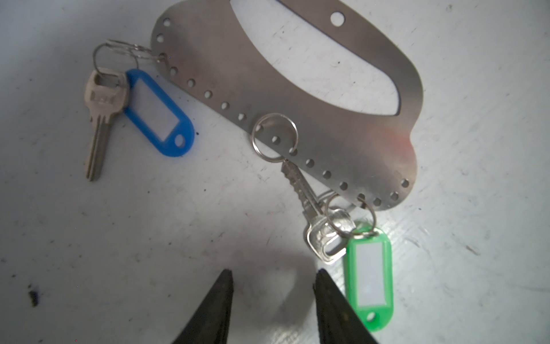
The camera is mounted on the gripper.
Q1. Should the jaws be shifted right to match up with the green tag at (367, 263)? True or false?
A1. True.

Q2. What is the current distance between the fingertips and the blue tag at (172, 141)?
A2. 8.1 cm.

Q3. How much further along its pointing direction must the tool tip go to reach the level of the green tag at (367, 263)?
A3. 0.5 cm.

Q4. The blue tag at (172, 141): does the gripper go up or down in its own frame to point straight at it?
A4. Up.

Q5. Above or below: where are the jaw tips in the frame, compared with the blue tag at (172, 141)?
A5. Below.

